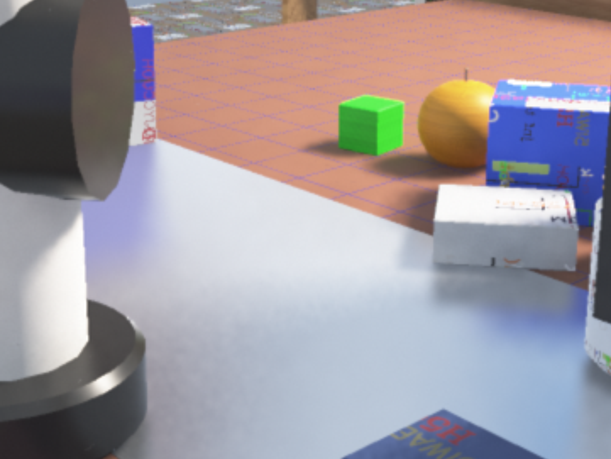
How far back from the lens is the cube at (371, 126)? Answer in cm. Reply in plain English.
Around 88 centimetres.
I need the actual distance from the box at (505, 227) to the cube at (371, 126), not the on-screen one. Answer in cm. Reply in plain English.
24 centimetres or so.
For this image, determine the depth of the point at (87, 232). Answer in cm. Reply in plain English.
Roughly 72 centimetres.
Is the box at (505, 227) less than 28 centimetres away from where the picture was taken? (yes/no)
No
